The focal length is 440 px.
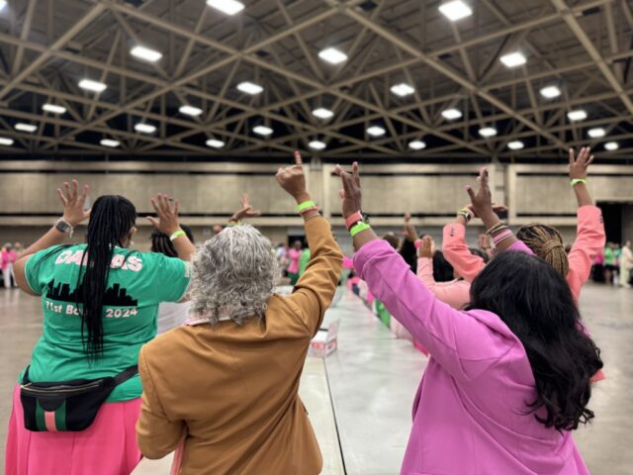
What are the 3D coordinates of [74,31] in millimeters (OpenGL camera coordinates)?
(-5023, 4283, -9164)

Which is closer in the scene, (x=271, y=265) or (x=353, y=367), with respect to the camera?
(x=271, y=265)

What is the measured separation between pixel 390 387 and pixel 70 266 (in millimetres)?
3352

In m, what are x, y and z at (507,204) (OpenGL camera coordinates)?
(9.66, 1.67, -22.27)

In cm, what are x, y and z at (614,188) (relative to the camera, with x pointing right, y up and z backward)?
(1480, 243, -2189)

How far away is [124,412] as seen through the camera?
1843 mm

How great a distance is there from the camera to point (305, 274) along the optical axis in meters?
1.56

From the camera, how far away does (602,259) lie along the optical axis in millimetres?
18672

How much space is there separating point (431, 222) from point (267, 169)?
28.5 ft

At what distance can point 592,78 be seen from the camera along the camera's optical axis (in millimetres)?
12523

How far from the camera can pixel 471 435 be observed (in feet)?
4.04

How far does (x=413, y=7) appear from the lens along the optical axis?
10.4 m

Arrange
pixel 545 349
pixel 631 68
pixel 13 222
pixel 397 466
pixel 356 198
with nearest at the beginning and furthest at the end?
1. pixel 545 349
2. pixel 356 198
3. pixel 397 466
4. pixel 631 68
5. pixel 13 222

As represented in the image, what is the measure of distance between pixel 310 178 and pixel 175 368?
2111 centimetres

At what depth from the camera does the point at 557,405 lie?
3.76ft

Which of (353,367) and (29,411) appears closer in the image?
(29,411)

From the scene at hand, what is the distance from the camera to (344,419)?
3555 mm

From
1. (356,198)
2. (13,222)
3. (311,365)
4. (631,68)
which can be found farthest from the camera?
(13,222)

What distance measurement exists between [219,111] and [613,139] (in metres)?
16.9

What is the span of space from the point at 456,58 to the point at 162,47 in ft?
29.1

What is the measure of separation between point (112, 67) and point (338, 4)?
6449 mm

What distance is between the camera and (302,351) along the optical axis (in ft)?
4.51

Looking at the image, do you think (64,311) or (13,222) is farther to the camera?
(13,222)
